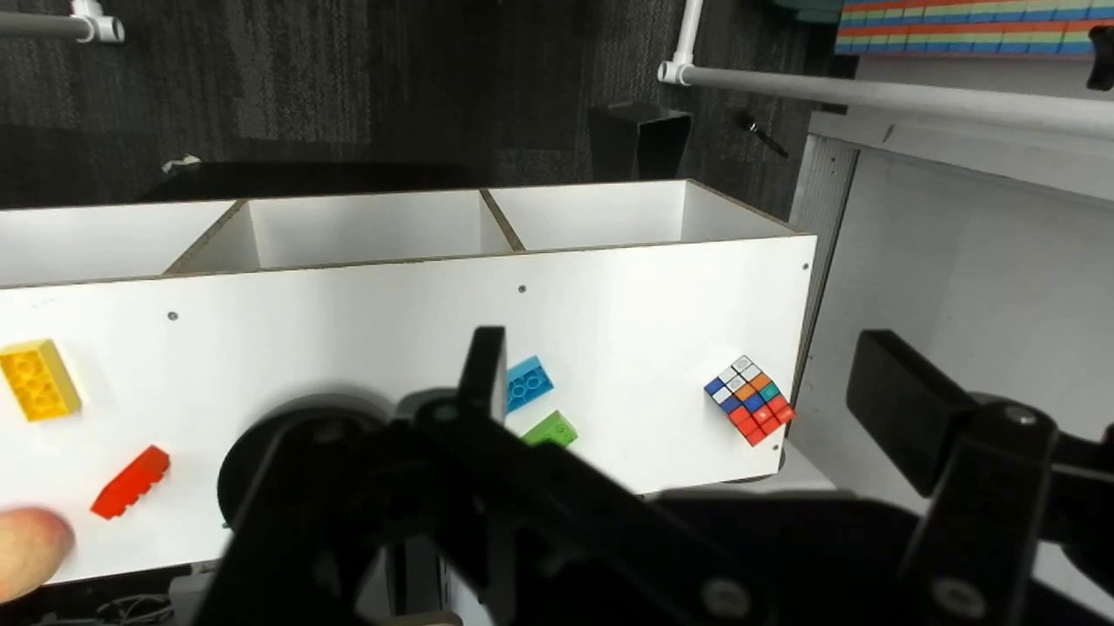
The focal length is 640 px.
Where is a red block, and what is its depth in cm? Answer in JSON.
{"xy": [144, 470], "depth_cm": 57.7}
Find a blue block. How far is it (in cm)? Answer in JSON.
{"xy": [527, 381], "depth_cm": 62.7}
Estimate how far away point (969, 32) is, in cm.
123.6
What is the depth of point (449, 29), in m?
1.33
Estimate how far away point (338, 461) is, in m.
0.10
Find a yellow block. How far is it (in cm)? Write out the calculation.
Location: (32, 366)
Endpoints: (21, 343), (55, 417)
Size in pixels = √((55 - 21)² + (417 - 343)²) = 81 px
Real size ≈ 6.6 cm
Depth = focal length · real size / size in pixels = 640 · 6.6 / 81 = 52.1 cm
